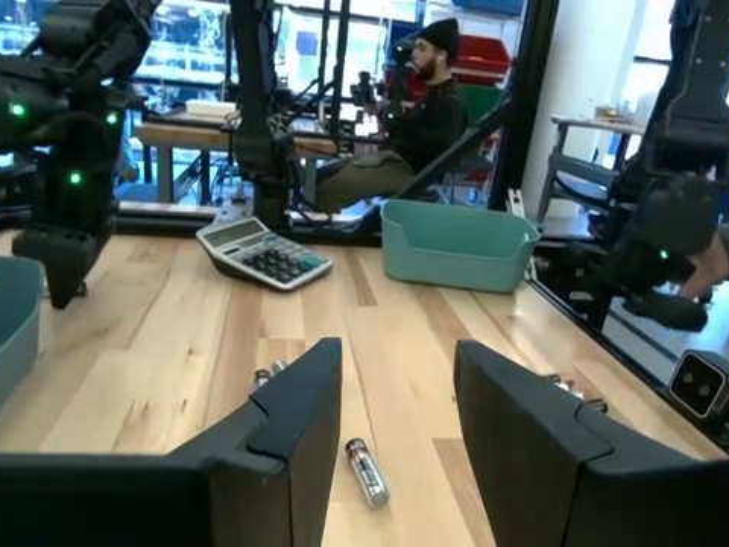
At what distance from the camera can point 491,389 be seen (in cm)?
8.4

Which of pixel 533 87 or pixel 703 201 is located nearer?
pixel 703 201

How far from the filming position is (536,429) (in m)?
0.068

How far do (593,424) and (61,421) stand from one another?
14.55 inches

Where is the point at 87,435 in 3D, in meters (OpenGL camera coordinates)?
(-0.186, -0.109, -0.324)

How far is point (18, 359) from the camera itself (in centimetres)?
33.7

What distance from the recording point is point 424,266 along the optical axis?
62.2 cm

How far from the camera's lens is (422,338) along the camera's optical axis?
0.499 m

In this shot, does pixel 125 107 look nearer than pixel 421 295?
Yes

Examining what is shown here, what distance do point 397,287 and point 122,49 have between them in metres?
0.380

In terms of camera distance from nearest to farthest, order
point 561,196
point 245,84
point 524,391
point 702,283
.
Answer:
point 524,391, point 702,283, point 245,84, point 561,196

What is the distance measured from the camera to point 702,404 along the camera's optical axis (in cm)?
39.8

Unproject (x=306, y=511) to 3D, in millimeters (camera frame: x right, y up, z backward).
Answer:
(-8, -33, -67)

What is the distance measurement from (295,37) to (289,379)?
303.3 centimetres

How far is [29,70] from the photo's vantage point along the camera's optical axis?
38.0 cm

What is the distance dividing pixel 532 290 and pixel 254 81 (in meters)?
0.453

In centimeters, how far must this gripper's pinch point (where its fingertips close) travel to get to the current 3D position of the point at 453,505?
23.1

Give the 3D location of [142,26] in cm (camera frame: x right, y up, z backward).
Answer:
(-19.9, 22.1, -43.8)

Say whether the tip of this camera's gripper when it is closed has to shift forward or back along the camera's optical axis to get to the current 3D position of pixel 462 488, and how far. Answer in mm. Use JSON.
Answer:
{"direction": "forward", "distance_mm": 204}

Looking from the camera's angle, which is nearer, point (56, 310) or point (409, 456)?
point (409, 456)

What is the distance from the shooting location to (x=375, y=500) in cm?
29.1

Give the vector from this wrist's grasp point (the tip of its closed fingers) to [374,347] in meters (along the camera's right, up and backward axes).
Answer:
(0.001, -0.050, -0.364)

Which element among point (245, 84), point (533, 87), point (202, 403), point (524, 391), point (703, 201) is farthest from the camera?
point (533, 87)

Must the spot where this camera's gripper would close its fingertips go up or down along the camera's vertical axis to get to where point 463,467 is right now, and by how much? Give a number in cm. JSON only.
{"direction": "down", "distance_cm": 11.1}

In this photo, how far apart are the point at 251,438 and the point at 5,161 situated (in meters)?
0.452

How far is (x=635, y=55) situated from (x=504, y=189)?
10.919ft

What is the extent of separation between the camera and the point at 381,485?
11.59 inches
